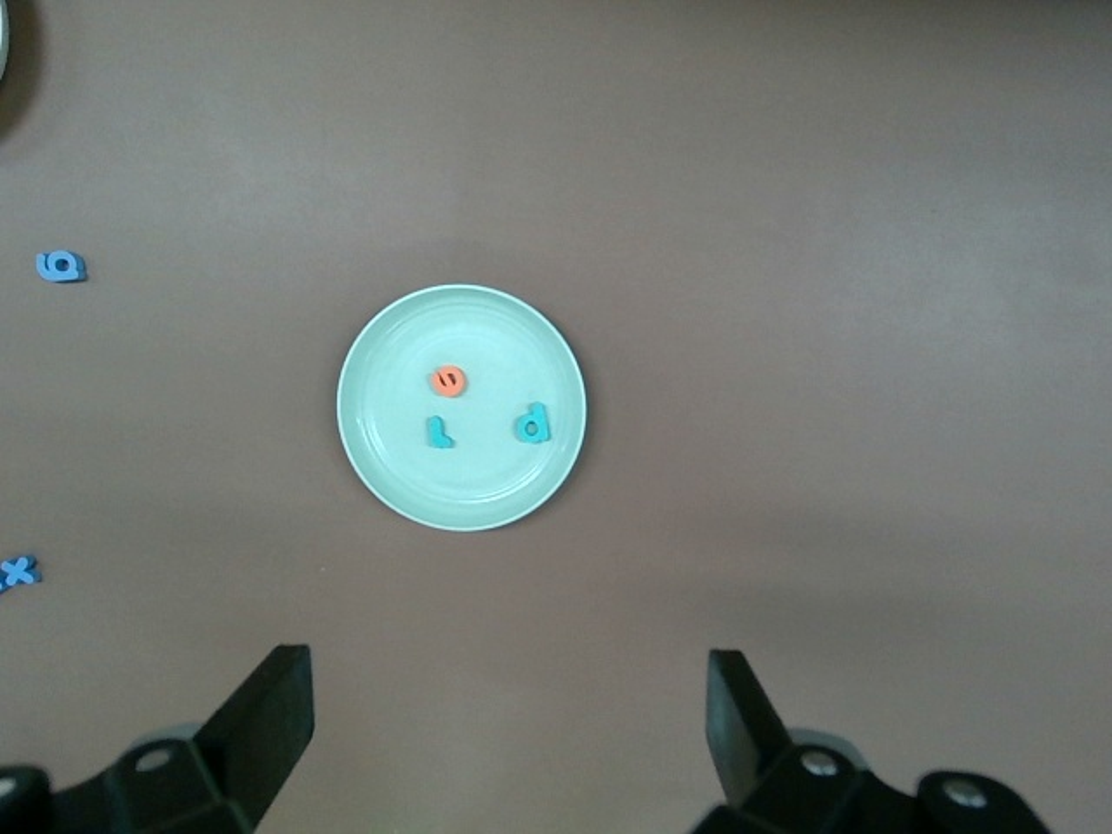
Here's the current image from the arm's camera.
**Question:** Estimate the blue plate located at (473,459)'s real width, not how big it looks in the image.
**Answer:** Probably around 19.9 cm.

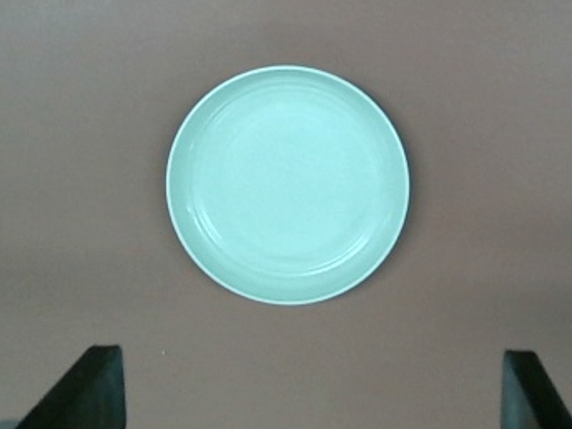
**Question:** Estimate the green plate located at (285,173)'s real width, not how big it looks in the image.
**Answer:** Probably around 19.8 cm.

